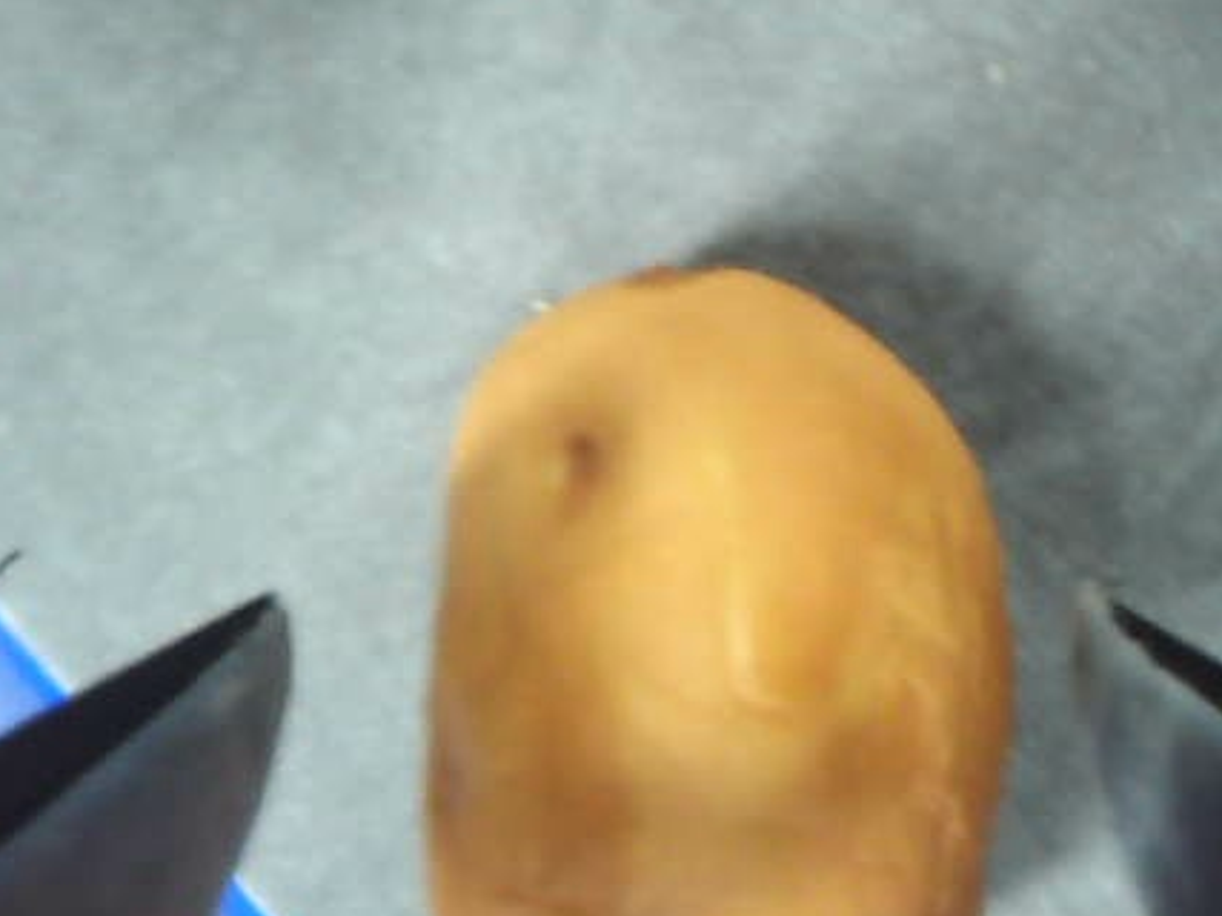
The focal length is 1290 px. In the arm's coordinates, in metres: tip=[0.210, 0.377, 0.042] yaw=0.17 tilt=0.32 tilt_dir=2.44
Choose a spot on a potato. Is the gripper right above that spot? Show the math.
Potato: at (719, 682)
Spot straight below the gripper: (699, 626)
Gap right in the image ≈ 0.008 m
Gap up in the image ≈ 0.006 m (as if seen from straight overhead; perspective puts the point's pixel below the landing spot)
Image right, in the arm's axes = (cos(yaw), sin(yaw)) = (cos(0.17), sin(0.17)) = (0.986, 0.169)
Image up, in the arm's axes = (-sin(yaw), cos(yaw)) = (-0.169, 0.986)
Move = gap right × image right + gap up × image up = 0.008 × (0.986, 0.169) + 0.006 × (-0.169, 0.986) = (0.007, 0.007) m
New position = tip + move = (0.210, 0.377) + (0.007, 0.007) = (0.217, 0.384) m
Distance to move = √(0.007² + 0.007²) = 0.010 m
Lined up (within 0.02 m)? 0.010 < 0.02, so yes
